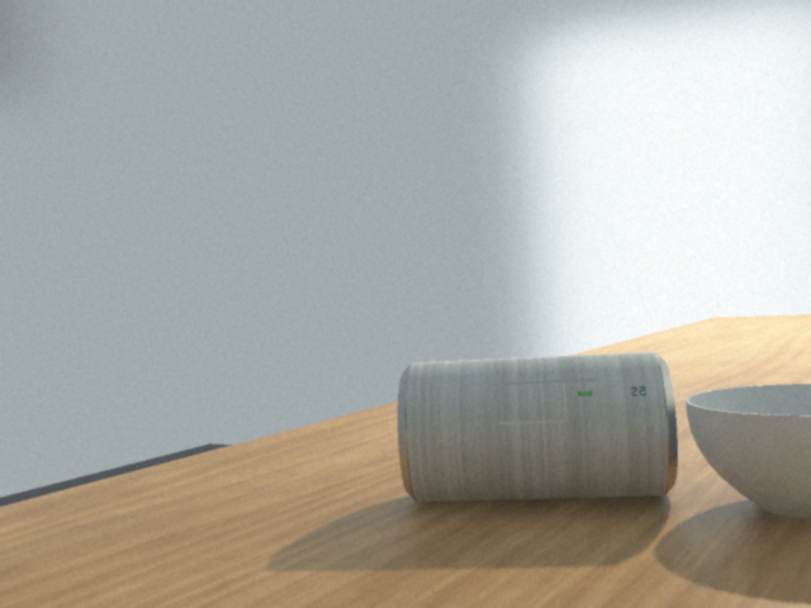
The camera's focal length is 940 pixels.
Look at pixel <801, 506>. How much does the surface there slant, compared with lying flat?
40°
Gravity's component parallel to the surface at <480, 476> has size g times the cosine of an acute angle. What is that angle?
31°
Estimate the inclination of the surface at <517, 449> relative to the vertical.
7°
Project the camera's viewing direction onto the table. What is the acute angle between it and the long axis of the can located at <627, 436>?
82°
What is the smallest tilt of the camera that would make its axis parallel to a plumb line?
89°
